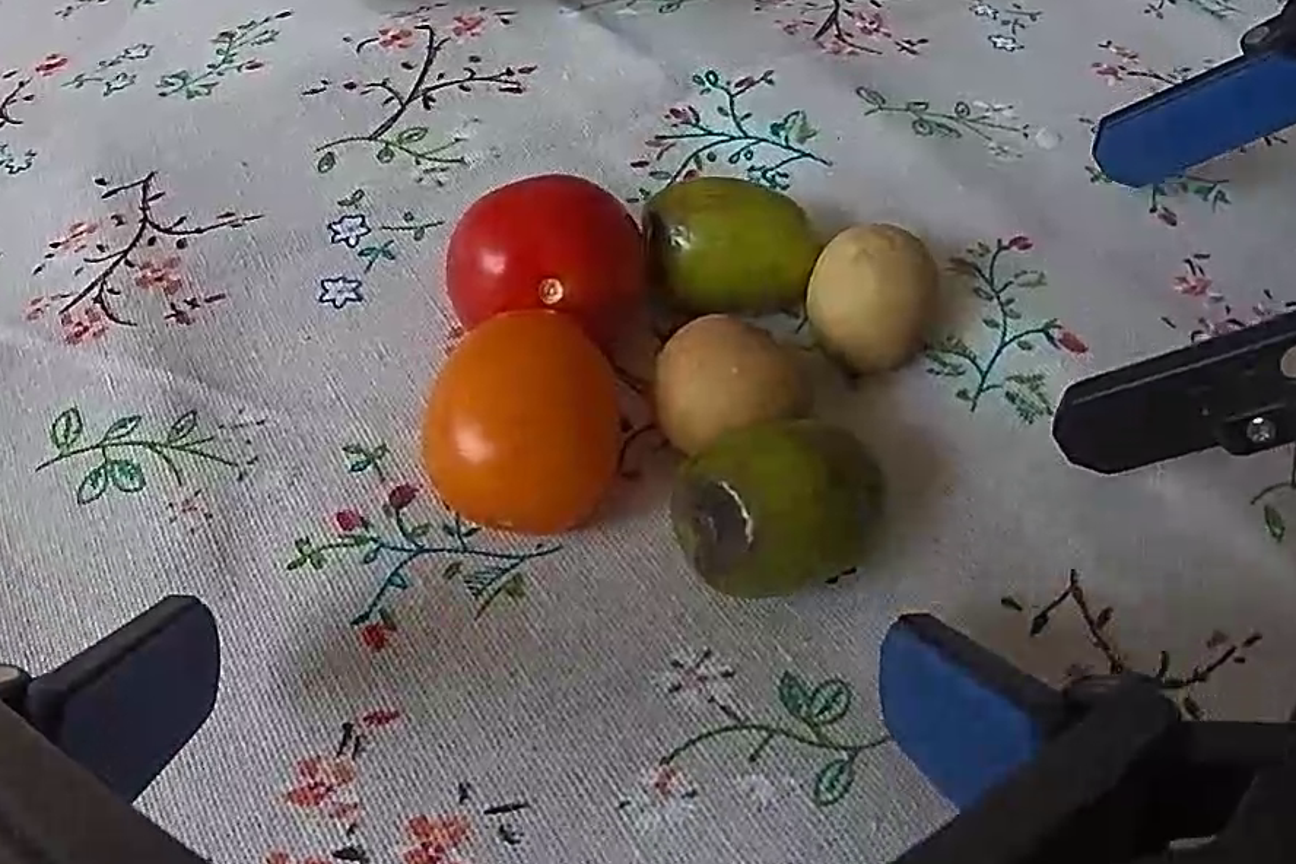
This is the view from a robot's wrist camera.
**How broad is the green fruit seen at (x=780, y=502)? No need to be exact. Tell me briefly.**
3 cm wide.

